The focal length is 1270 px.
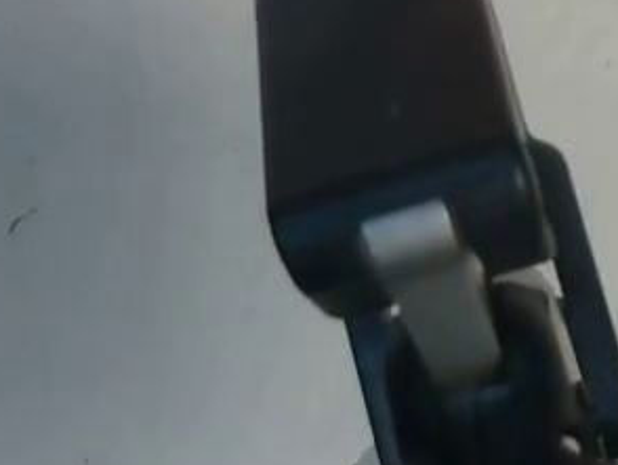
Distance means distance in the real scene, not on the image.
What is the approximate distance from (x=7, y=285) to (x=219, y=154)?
0.310 ft

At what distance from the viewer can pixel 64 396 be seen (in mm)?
492

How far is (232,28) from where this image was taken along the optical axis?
39.5 cm

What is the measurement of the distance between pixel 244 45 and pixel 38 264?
0.373 ft

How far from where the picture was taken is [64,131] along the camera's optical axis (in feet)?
1.361

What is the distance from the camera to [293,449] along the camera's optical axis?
1.703ft

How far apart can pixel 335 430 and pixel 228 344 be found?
66 mm

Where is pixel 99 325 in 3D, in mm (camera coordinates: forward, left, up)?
(469, 77, -34)

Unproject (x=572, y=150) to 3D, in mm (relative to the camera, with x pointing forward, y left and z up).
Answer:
(432, -89, 27)

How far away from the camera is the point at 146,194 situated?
43.3cm

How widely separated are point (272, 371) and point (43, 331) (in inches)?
3.46

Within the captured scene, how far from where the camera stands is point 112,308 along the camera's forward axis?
46.4cm

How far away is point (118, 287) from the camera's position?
18.03 inches

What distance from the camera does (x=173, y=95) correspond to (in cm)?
40.9

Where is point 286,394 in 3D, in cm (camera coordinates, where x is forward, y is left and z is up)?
(49.8, 0.9, -6.4)

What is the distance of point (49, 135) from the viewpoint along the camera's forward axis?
41.6 centimetres
